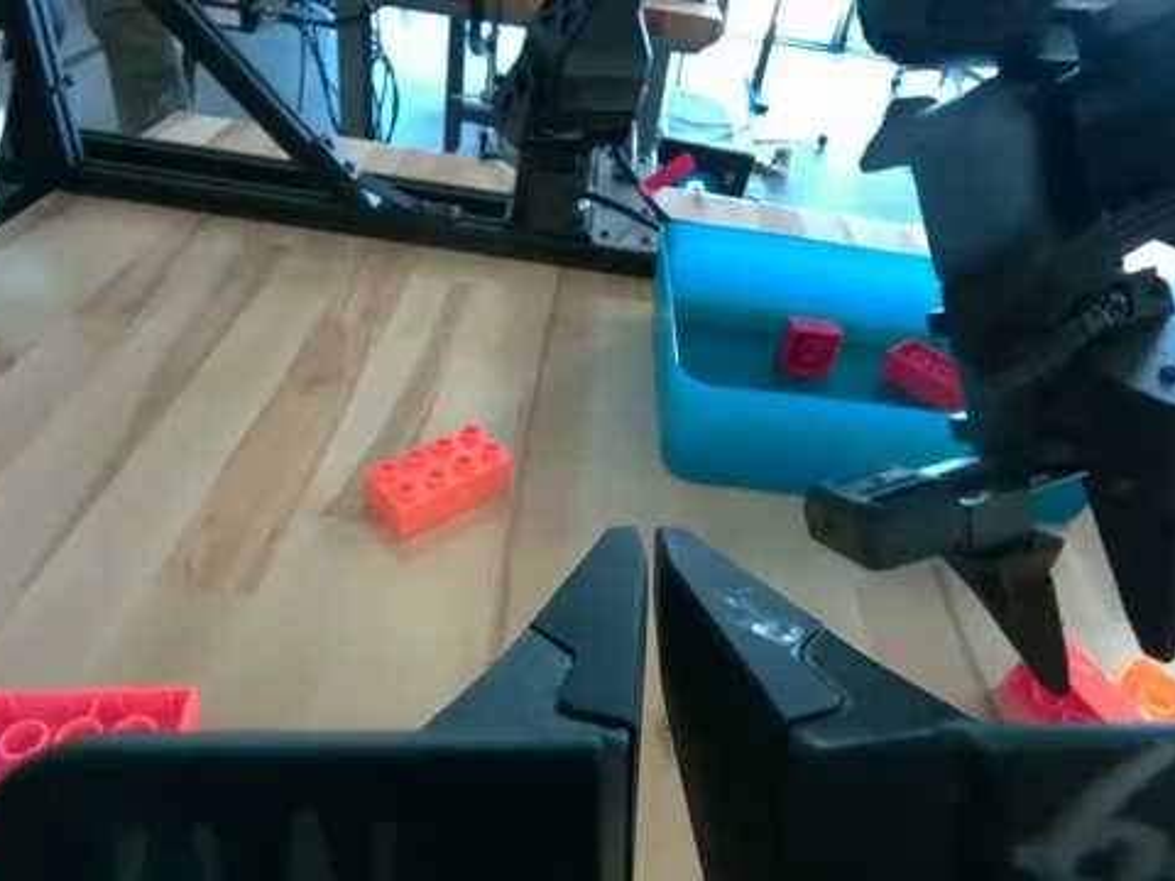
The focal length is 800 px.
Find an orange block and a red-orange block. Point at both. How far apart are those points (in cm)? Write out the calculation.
Orange block: at (427, 485), depth ≈ 36.6 cm
Red-orange block: at (30, 720), depth ≈ 25.5 cm
Gap in the image plane ≈ 12.7 cm
Depth gap = 36.6 - 25.5 = 11.1 cm
Straight-line distance = √(gap in the image plane² + depth gap²) = √(12.7² + 11.1²) = 16.9 cm
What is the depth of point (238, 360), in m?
0.451
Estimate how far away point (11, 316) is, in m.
0.453
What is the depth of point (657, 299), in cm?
50.5
